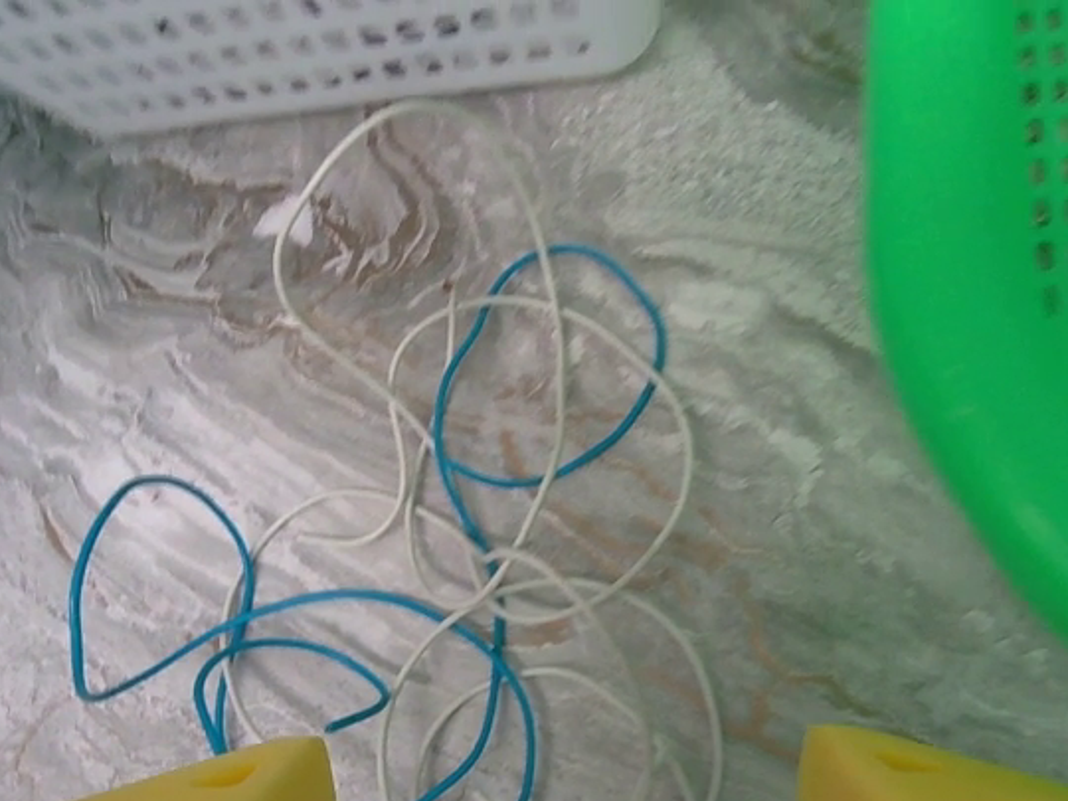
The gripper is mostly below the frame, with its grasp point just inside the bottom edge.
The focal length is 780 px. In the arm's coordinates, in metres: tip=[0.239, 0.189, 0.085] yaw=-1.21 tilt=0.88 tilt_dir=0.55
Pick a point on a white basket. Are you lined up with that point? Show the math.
White basket: at (121, 68)
Where the gripper would land if lowered straight down: (643, 784)
Offset right in the picture ≈ -0.130 m
Offset up in the picture ≈ 0.190 m
Picture right, in the arm's axes = (cos(yaw), sin(yaw)) = (cos(-1.21), sin(-1.21)) = (0.353, -0.936)
Picture up, in the arm's axes = (-sin(yaw), cos(yaw)) = (0.936, 0.353)
Move = offset right × picture right + offset up × picture up = -0.130 × (0.353, -0.936) + 0.190 × (0.936, 0.353) = (0.132, 0.189) m
New position = tip + move = (0.239, 0.189) + (0.132, 0.189) = (0.371, 0.378) m
Distance to move = √(0.132² + 0.189²) = 0.231 m
Lined up (within 0.02 m)? 0.231 ≥ 0.02, so no
